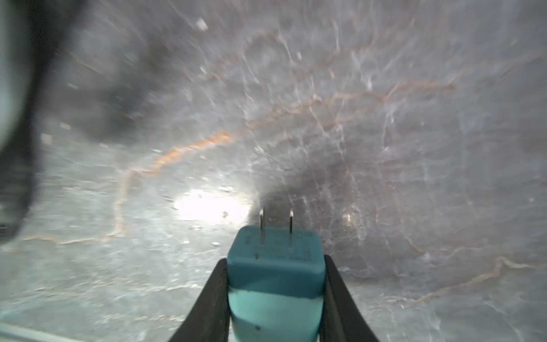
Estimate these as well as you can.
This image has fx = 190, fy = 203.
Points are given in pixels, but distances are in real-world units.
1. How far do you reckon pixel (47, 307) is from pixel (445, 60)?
32.0 centimetres.
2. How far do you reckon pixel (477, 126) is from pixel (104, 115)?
20.6 centimetres.
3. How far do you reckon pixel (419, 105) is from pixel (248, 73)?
8.6 centimetres.
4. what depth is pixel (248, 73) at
10.2 centimetres.
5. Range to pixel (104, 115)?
12.1 centimetres.
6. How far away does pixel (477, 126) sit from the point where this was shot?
9.0 centimetres.
